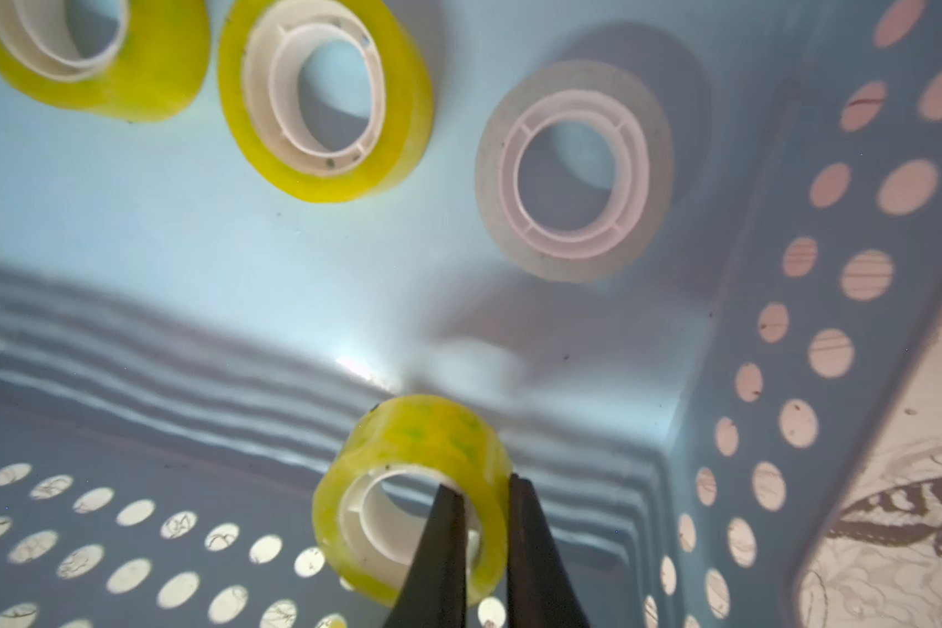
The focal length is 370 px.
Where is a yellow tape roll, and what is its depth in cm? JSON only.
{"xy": [299, 7], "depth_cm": 8.4}
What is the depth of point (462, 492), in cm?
8.2
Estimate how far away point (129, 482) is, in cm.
12.7
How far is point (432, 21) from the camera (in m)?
0.097
